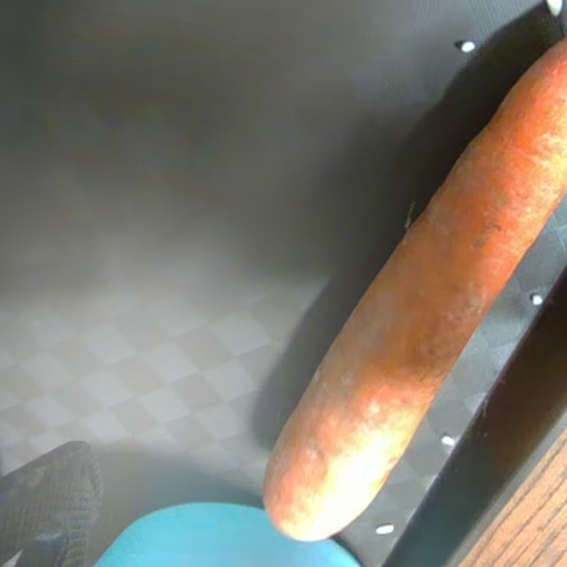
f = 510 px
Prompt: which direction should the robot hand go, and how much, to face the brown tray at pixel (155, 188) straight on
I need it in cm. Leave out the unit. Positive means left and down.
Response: (4.2, -4.1)

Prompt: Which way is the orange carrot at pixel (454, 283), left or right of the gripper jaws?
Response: right

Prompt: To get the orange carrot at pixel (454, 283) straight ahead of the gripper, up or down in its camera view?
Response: up

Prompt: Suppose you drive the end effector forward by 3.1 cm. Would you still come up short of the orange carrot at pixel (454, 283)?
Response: No.

